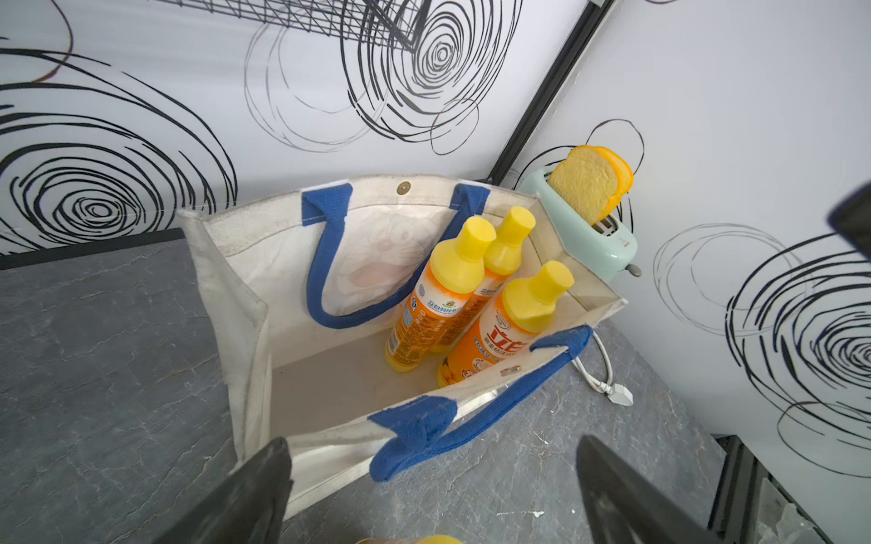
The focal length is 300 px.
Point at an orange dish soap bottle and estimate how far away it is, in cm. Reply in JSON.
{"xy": [452, 276], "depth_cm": 27.1}
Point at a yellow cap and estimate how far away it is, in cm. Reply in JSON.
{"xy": [551, 282], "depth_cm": 25.6}
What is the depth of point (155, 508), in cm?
26.2
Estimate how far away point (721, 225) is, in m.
0.53
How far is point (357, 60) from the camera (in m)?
0.42
